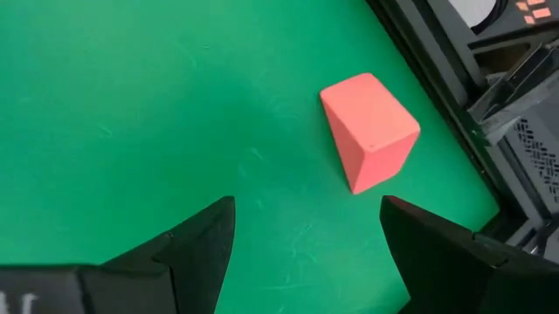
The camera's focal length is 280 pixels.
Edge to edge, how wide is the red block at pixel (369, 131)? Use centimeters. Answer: 3.6
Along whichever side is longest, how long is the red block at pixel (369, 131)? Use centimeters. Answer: 5.4
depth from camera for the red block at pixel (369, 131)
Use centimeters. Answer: 12.7
